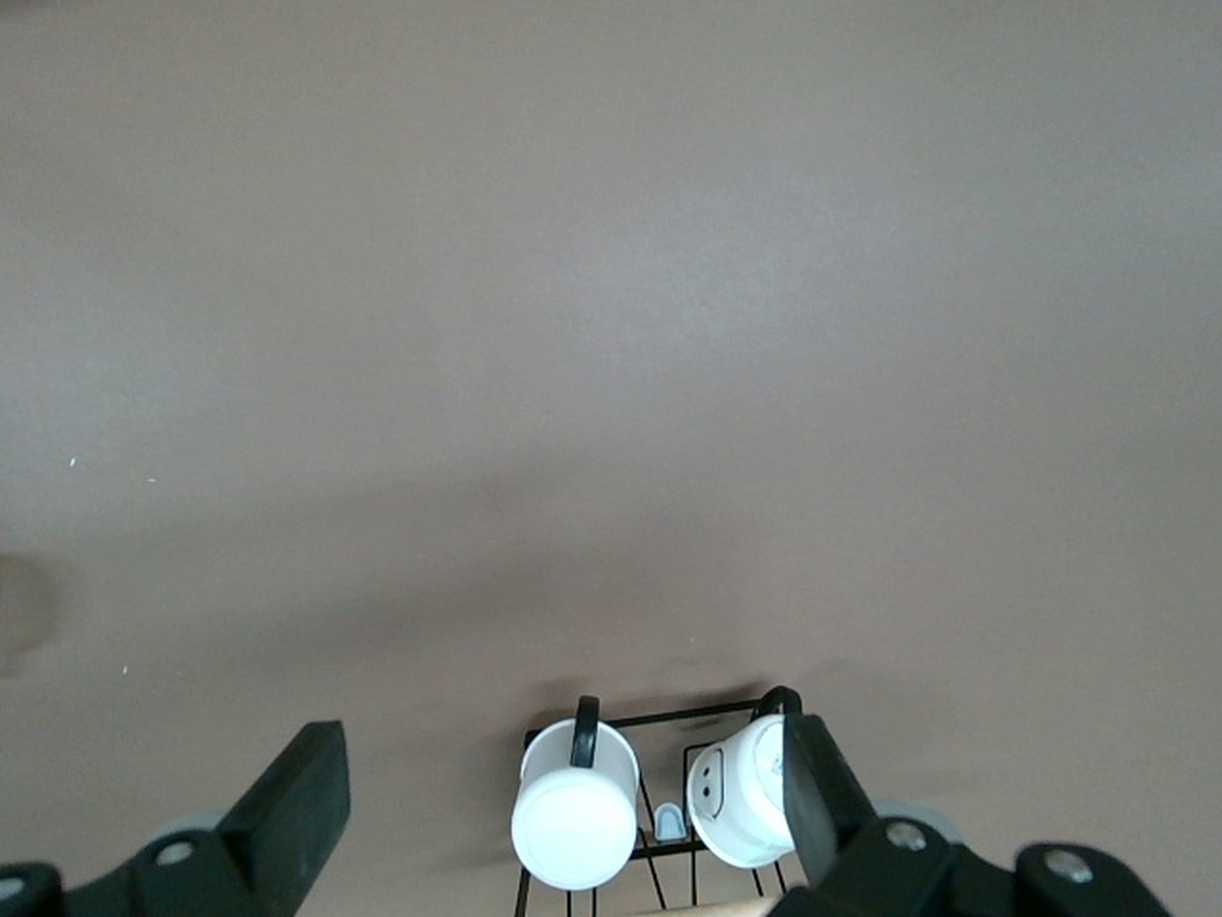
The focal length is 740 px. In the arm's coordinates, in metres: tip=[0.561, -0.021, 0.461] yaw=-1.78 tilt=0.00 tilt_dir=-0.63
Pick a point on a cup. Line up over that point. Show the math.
Cup: pixel (575, 810)
Where the gripper would land: (597, 470)
Offset right in the picture ≈ -0.016 m
Offset up in the picture ≈ -0.217 m
Picture right, in the arm's axes = (cos(yaw), sin(yaw)) = (cos(-1.78), sin(-1.78)) = (-0.208, -0.978)
Picture up, in the arm's axes = (-sin(yaw), cos(yaw)) = (0.978, -0.208)
Move = offset right × picture right + offset up × picture up = -0.016 × (-0.208, -0.978) + (-0.217) × (0.978, -0.208) = (-0.209, 0.061) m
Goal = tip + move = (0.561, -0.021) + (-0.209, 0.061) = (0.352, 0.040) m
Distance to move = √((-0.209)² + 0.061²) = 0.218 m
Lined up before moving (within 0.02 m)? 0.218 ≥ 0.02, so no
